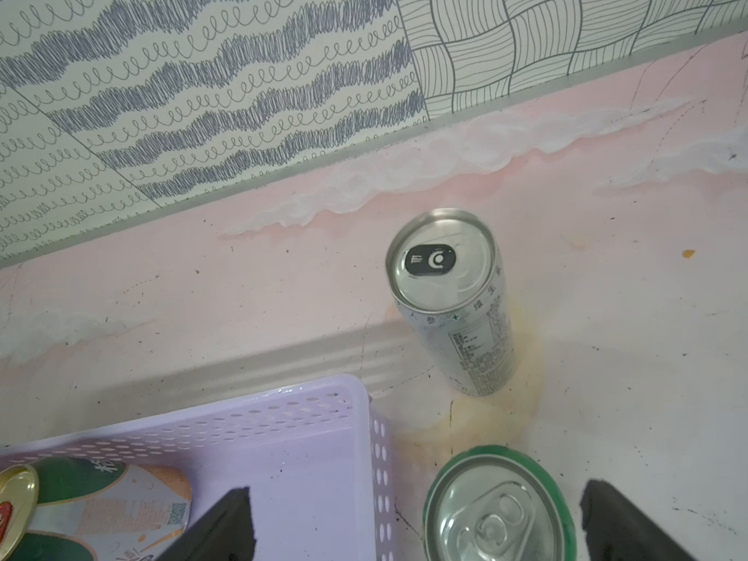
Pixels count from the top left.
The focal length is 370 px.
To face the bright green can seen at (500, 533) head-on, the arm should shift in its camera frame down.
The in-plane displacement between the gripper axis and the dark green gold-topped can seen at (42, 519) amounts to 216 mm to the left and 115 mm down.
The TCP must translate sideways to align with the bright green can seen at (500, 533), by 33 mm to the right.
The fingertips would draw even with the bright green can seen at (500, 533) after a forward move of 29 mm.
